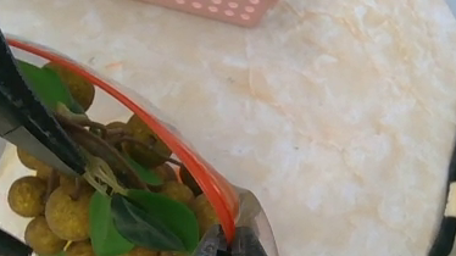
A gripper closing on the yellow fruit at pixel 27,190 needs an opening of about 2 centimetres.
